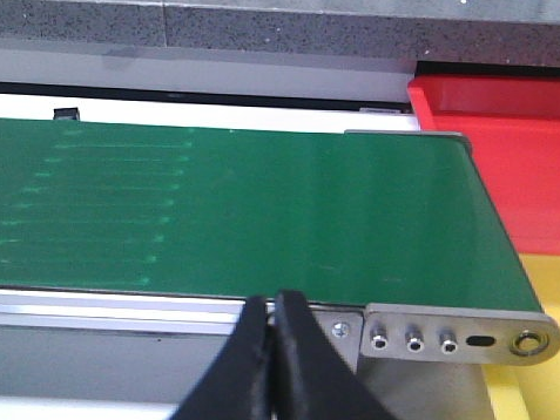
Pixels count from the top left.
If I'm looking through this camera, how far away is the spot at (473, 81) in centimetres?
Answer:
52cm
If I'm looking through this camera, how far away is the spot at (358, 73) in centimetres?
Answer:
53cm
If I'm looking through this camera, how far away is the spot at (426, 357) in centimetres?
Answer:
25cm
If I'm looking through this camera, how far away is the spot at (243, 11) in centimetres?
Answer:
48cm
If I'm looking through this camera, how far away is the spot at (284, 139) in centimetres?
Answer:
35cm
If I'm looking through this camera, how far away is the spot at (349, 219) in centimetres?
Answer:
29cm
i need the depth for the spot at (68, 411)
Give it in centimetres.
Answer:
28cm
